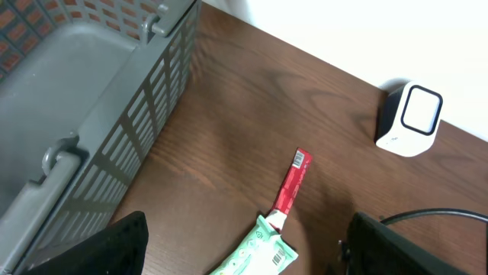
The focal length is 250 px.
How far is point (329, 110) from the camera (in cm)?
50.9
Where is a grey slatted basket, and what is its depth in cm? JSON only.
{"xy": [99, 127], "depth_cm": 13.8}
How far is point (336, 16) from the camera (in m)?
0.453
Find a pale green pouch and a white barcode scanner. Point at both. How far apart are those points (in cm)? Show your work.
Pale green pouch: at (261, 257), depth ≈ 36.6 cm
White barcode scanner: at (410, 113), depth ≈ 45.6 cm
Difference across the image ≈ 35.9 cm
Depth difference = 45.6 - 36.6 = 9.0 cm
Straight-line distance = √(difference across the image² + depth difference²) = √(35.9² + 9.0²) = 37.0 cm
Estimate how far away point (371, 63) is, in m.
0.510
